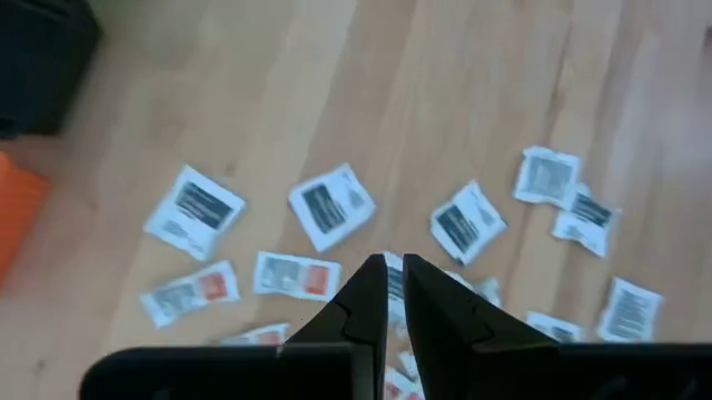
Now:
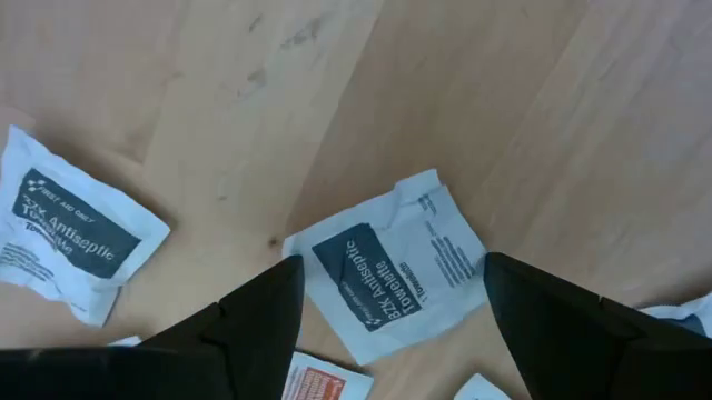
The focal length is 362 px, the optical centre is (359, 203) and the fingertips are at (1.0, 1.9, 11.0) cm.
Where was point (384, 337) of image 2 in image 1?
[329, 236]
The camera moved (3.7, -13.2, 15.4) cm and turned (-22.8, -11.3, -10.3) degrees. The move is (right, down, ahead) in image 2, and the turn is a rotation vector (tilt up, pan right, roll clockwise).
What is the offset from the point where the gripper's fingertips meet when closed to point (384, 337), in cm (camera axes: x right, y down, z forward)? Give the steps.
In image 1: (329, 236)
Lens distortion: small
With the camera's turn undone = (329, 236) rotated by (22.8, 11.3, 10.3) degrees = (409, 89)
Disparity in y = 89 - 337 = -248 px
Pixels from centre = 89 - 203 = -114 px
Depth = (focal length · move down - pixels from centre · move ahead) / disparity = (362 · (-13.2) - (-114) · 15.4) / (-248) = (-4778.4 - (-1755.6)) / (-248) = -3022.8 / (-248) = 12.2 cm
Right of the camera = (x - centre x) · depth / focal length = (384 - 359) · 12.2 / 362 = 0.8 cm
Down from the camera = (y - centre y) · depth / focal length = (337 - 203) · 12.2 / 362 = 4.5 cm
From the fingertips = (right, down, depth) - fingertips = (0.8, 4.5, 12.2) - (1.0, 1.9, 11.0) = (-0.2, 2.6, 1.2) cm
Between the fingers? no
